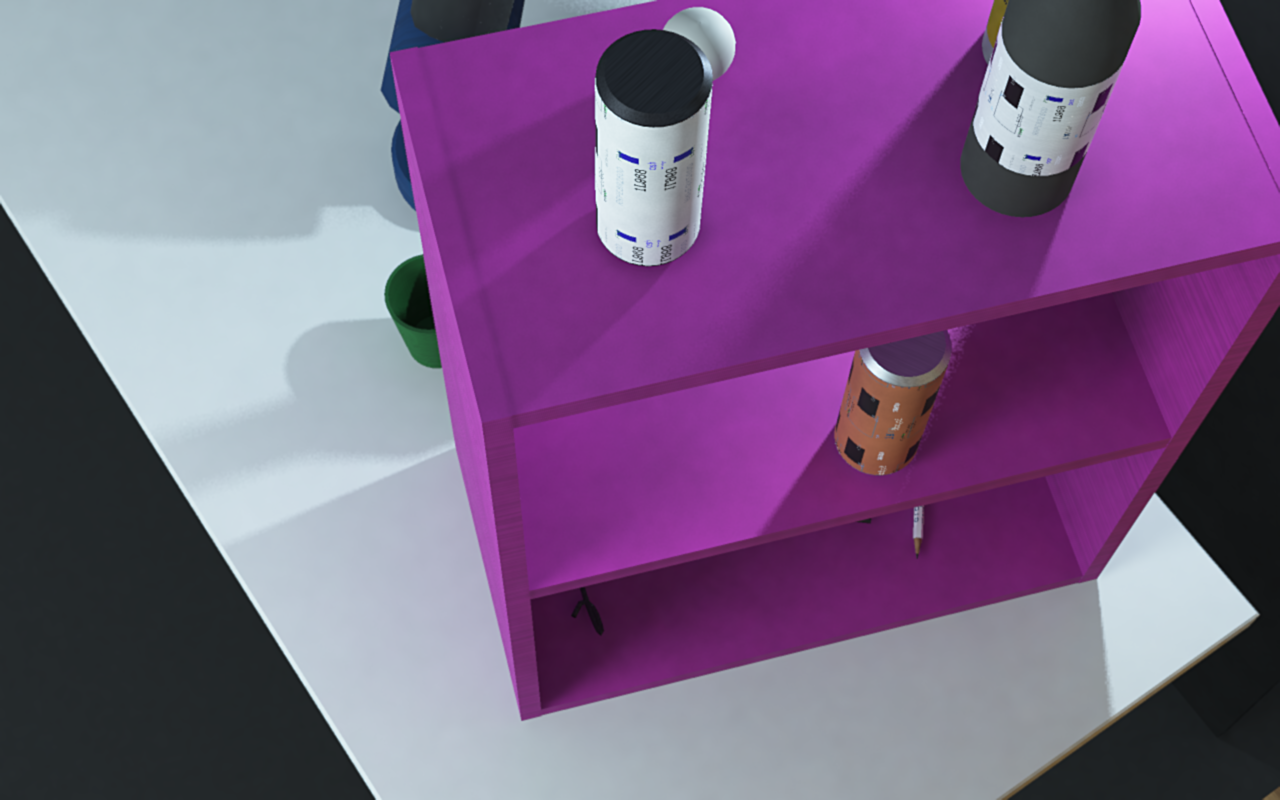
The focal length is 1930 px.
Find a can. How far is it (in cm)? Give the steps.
Position in the image: (890, 401)
Edge pixels: (847, 381), (930, 410)
Size in pixels = √((930 − 847)² + (410 − 381)²) = 88 px
True size ≈ 5.1 cm
Depth = focal length × true size ÷ size in pixels = 1930 × 5.1 ÷ 88 = 111.9 cm
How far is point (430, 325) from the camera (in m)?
1.535
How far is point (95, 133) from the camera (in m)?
1.613
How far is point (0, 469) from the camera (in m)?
2.448
